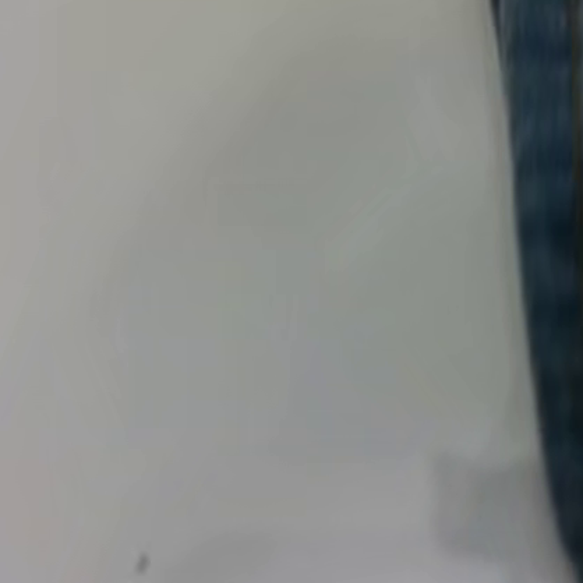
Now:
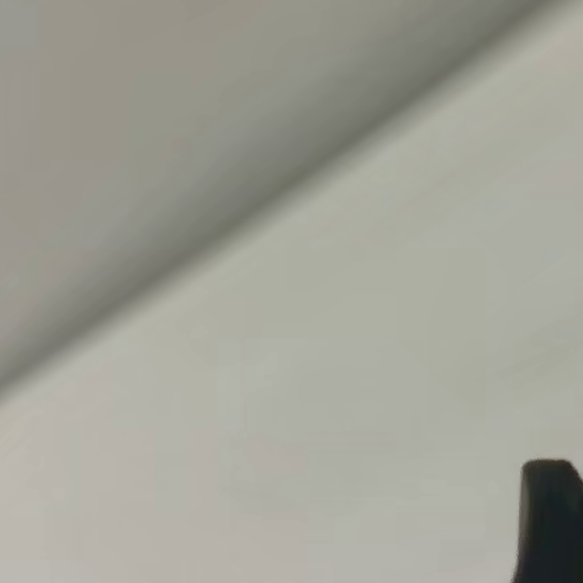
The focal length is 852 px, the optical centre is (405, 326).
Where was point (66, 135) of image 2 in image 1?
out of view
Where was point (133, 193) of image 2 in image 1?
out of view
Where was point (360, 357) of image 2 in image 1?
out of view
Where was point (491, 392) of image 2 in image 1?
out of view
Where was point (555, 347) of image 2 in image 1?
out of view
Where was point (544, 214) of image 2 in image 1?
out of view
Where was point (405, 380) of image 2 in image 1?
out of view
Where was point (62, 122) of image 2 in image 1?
out of view
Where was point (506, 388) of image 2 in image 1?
out of view
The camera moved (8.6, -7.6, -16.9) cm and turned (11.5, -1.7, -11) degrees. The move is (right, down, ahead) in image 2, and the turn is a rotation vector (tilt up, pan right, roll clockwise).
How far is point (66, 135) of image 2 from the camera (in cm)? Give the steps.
Same point in image 1: out of view, so can't triangulate
Depth ~ 49.0 cm
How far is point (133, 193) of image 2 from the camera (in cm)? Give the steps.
Same point in image 1: out of view, so can't triangulate
Depth ~ 54.4 cm
